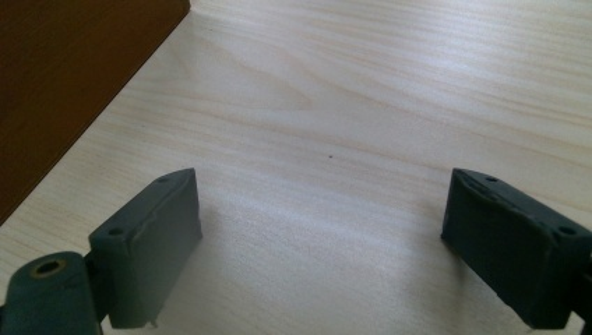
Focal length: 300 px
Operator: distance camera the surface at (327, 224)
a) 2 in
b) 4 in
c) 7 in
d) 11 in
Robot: b
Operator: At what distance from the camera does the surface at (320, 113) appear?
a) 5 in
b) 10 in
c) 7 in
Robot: a
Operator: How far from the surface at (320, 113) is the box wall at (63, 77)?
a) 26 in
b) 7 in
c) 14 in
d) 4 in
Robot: d
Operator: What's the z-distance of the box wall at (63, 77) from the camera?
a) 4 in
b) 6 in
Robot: a
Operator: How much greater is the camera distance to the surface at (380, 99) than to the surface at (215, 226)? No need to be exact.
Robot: 1 in
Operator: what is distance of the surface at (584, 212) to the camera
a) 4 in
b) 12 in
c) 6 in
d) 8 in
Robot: a
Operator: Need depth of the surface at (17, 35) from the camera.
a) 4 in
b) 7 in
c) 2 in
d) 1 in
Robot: a
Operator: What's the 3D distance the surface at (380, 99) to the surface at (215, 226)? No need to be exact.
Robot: 3 in
